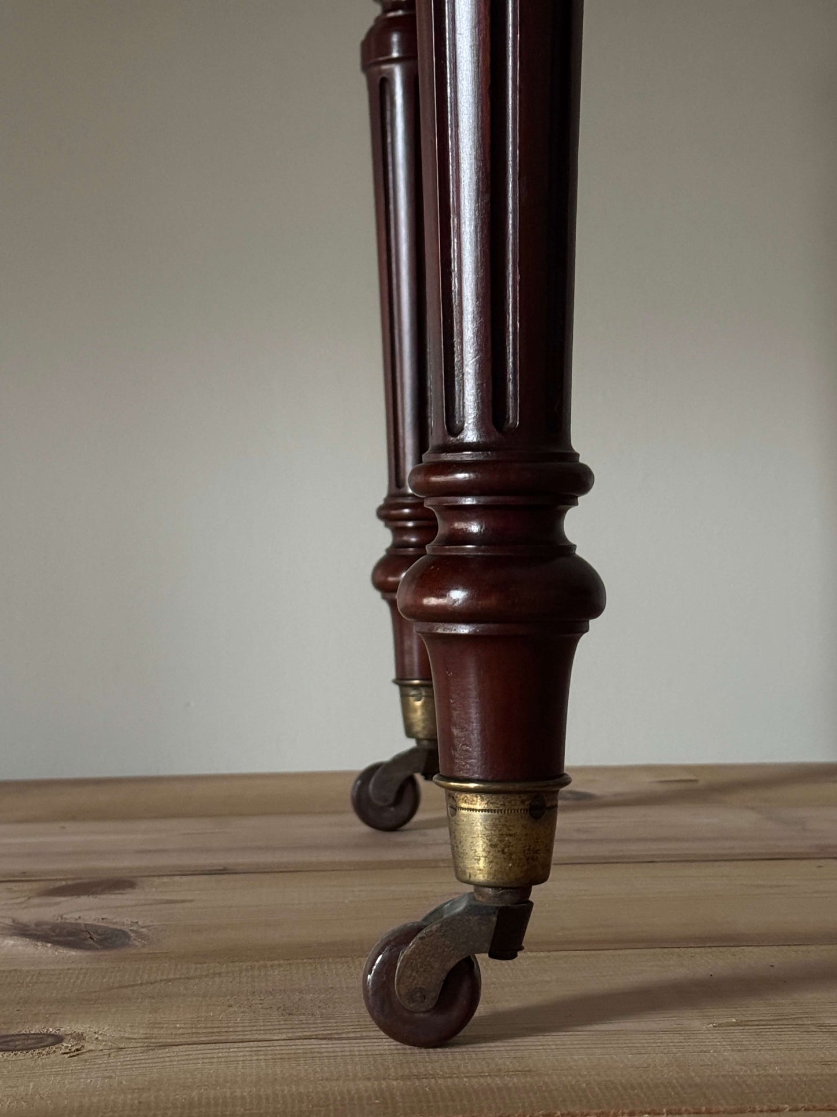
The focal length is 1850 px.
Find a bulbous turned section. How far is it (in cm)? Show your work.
Pixel: (501, 612)
Endpoints: (501, 461), (501, 780)
Apparent size = 780 - 461 = 319 px
True size: about 10.3 cm
Distance = focal length * true size / apparent size = 1850 * 10.3 / 319 = 59.7 cm
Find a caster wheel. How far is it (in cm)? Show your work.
Pixel: (403, 1017)
Endpoints: (366, 963), (465, 1023)
Apparent size = sqrt((465 - 366)^2 + (1023 - 963)^2) = 116 px
True size: about 3.8 cm
Distance = focal length * true size / apparent size = 1850 * 3.8 / 116 = 60.6 cm
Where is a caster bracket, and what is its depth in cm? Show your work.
Pixel: (459, 942)
Endpoints: (395, 989), (527, 892)
Apparent size = sqrt((527 - 395)^2 + (989 - 892)^2) = 164 px
True size: about 5.3 cm
Distance = focal length * true size / apparent size = 1850 * 5.3 / 164 = 59.8 cm
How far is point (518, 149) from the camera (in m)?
0.597
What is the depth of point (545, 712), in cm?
60.3
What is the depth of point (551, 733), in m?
0.605
